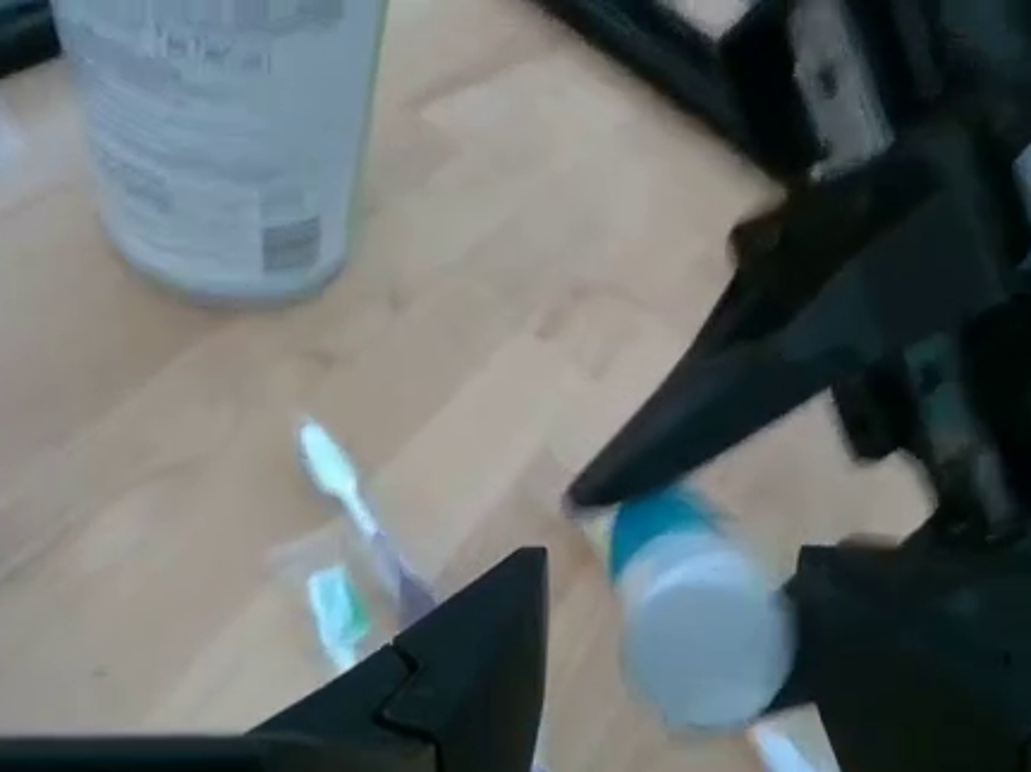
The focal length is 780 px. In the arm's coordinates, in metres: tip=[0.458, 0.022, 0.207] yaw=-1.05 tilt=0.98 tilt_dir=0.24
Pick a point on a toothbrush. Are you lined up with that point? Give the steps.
Toothbrush: pixel (328, 464)
Going straight down, the gripper lands at: (668, 572)
Offset right in the picture ≈ -0.047 m
Offset up in the picture ≈ 0.112 m
Picture right, in the arm's axes = (cos(yaw), sin(yaw)) = (cos(-1.05), sin(-1.05)) = (0.498, -0.867)
Picture up, in the arm's axes = (-sin(yaw), cos(yaw)) = (0.867, 0.498)
Move = offset right · picture right + offset up · picture up = -0.047 · (0.498, -0.867) + 0.112 · (0.867, 0.498) = (0.074, 0.097) m
Target = tip + move = (0.458, 0.022) + (0.074, 0.097) = (0.532, 0.119) m
Length of the move = √(0.074² + 0.097²) = 0.122 m
Lined up (within 0.02 m)? 0.122 ≥ 0.02, so no
